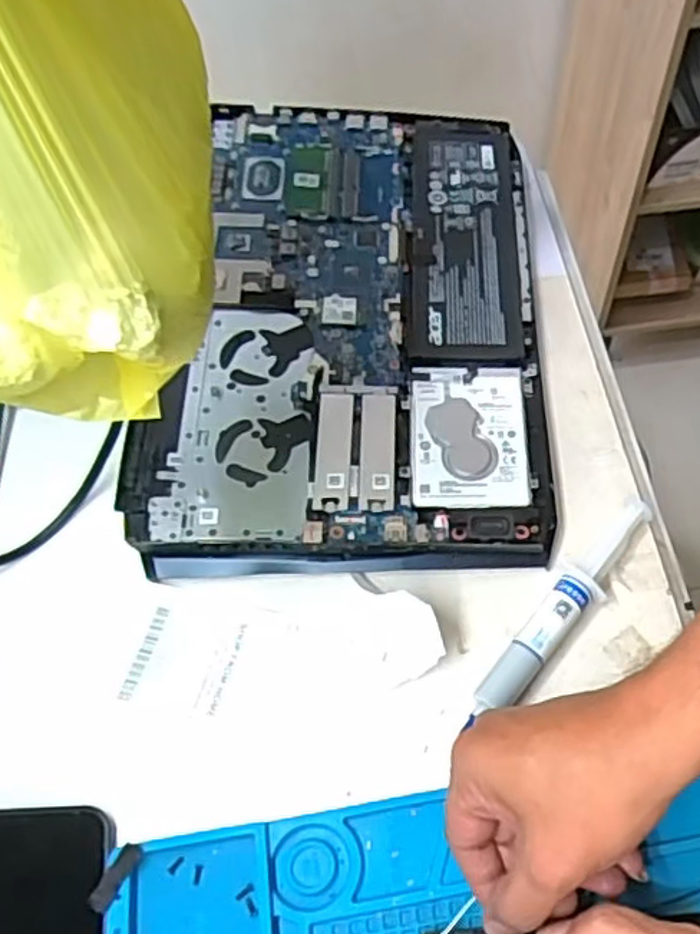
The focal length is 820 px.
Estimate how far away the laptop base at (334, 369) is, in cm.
54.6
